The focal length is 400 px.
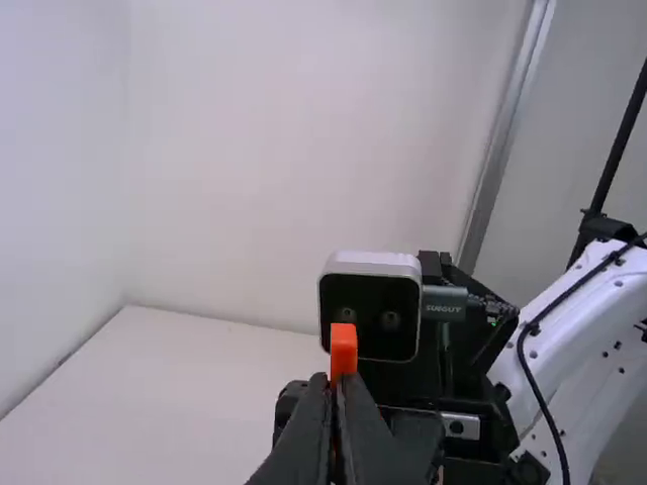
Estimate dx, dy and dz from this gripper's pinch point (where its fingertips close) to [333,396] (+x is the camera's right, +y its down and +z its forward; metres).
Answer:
(0.000, -0.002, -0.009)

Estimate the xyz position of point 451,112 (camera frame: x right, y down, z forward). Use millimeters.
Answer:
(254, -286, 839)

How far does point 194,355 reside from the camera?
828 millimetres

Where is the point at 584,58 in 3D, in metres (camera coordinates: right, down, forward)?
(0.509, -0.380, 0.788)

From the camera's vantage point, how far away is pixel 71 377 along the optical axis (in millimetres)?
699

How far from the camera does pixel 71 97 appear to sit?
659 mm

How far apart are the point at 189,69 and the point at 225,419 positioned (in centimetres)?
68.7

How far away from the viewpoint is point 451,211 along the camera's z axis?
909 mm

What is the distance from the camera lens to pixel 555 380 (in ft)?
1.041

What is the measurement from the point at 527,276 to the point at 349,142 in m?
0.531

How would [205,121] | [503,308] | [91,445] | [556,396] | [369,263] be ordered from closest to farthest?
[369,263] < [503,308] < [556,396] < [91,445] < [205,121]

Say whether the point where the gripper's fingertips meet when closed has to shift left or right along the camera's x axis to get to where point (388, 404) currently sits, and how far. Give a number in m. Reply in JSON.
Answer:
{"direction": "right", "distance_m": 0.026}

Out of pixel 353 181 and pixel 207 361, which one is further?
pixel 353 181

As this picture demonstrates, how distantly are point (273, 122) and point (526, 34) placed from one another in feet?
1.744

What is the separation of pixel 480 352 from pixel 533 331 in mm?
102

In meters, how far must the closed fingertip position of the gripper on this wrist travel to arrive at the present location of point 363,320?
0.074

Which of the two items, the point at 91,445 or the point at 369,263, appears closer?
the point at 369,263

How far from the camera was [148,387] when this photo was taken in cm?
71.2

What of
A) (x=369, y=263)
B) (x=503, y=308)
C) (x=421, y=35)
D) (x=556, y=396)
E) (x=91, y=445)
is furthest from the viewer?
(x=421, y=35)

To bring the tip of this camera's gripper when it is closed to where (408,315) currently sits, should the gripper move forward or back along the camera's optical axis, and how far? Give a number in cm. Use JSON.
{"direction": "forward", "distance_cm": 6.7}

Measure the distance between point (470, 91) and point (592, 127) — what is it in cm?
27.4

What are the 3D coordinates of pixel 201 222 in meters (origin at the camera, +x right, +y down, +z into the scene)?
(-0.303, -0.055, 0.916)

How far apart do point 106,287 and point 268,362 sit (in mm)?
403

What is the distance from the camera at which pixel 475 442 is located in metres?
0.175

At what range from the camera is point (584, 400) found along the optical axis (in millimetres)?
391

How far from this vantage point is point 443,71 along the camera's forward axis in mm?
812

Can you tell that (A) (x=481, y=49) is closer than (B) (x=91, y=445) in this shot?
No
